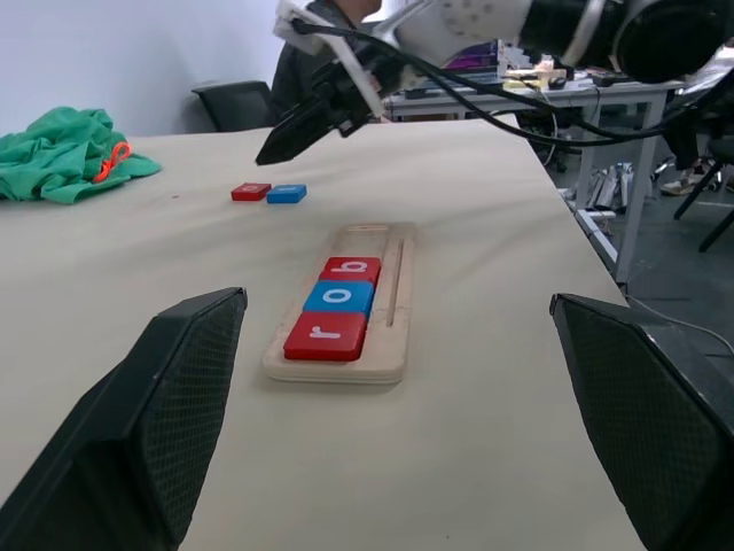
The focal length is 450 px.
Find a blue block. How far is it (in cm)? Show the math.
Location: (350, 297)
Opposite edges: (311, 294), (371, 299)
Size in the image = sqrt((371 - 311)^2 + (299 - 294)^2) = 60 px
Physical size: about 3.0 cm
Distance = focal length * physical size / size in the image = 450 * 3.0 / 60 = 22.5 cm
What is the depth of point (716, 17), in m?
0.266
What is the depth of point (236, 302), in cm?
9.7
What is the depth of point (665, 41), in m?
0.280
